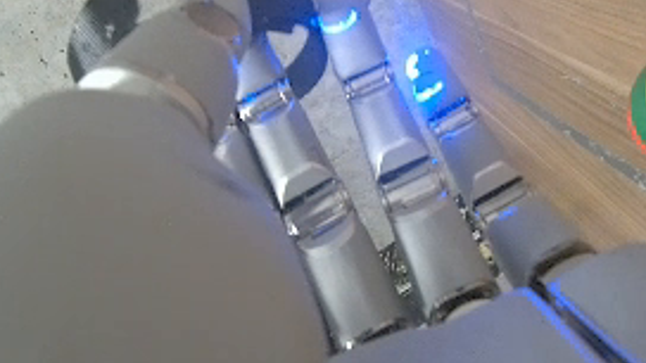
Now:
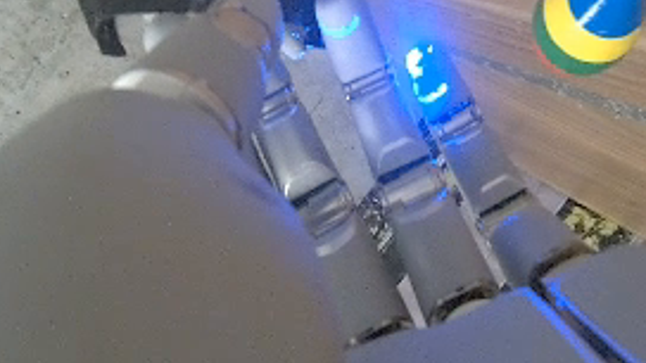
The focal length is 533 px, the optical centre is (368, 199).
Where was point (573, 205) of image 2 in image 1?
hidden
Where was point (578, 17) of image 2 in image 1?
out of view
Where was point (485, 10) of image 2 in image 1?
[582, 74]
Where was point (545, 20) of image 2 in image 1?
out of view
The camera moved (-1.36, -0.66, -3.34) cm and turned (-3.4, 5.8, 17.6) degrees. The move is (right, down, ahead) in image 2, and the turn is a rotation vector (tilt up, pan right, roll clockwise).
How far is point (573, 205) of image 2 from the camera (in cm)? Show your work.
Match in image 1: hidden, so can't triangulate
Estimated depth ~ 70.8 cm
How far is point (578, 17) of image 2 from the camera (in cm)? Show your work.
Match in image 1: out of view, so can't triangulate
Estimated depth ~ 27.8 cm
